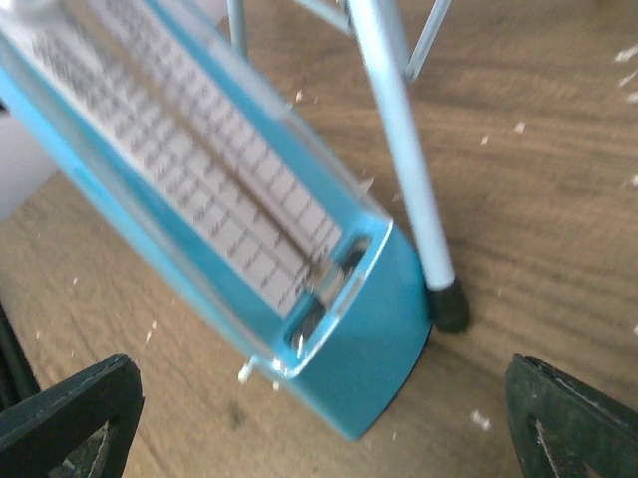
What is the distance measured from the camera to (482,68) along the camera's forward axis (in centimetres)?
30.8

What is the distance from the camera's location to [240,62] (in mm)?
132

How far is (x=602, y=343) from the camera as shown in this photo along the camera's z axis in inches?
6.54

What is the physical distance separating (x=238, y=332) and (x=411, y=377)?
0.100 m

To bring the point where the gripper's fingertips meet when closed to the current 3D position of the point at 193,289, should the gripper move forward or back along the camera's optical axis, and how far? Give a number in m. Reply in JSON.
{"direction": "forward", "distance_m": 0.028}

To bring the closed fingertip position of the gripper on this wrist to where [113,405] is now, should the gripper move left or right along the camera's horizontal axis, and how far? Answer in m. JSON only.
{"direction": "left", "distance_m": 0.045}

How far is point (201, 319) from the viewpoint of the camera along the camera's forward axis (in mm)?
272

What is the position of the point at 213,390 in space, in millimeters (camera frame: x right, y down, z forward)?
(-62, 92, 233)

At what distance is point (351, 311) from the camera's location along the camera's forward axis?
0.153 meters

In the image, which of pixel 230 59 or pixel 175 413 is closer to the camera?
pixel 230 59

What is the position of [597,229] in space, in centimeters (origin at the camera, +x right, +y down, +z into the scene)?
(14.3, -0.5, 19.6)

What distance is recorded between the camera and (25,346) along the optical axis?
0.342m

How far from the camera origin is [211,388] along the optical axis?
23.5 cm

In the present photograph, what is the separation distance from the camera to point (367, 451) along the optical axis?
179 mm

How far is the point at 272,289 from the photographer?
14.0 cm

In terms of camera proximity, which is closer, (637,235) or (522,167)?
(637,235)

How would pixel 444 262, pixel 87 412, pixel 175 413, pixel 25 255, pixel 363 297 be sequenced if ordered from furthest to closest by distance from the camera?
pixel 25 255, pixel 175 413, pixel 444 262, pixel 363 297, pixel 87 412

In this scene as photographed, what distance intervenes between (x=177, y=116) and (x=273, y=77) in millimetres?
369

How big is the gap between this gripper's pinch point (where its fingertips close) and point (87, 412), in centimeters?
5.0

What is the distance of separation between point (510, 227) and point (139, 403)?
0.657ft

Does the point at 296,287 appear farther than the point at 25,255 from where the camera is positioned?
No

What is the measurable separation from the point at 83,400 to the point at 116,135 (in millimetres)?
71

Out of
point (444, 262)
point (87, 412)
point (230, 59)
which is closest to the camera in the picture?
point (87, 412)

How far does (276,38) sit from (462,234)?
424mm

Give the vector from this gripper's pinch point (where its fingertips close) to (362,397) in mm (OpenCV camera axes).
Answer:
(19, 36, 77)

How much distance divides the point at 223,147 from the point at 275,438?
0.153 meters

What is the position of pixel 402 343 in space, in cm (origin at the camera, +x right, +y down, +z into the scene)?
(4.0, 4.9, 18.2)
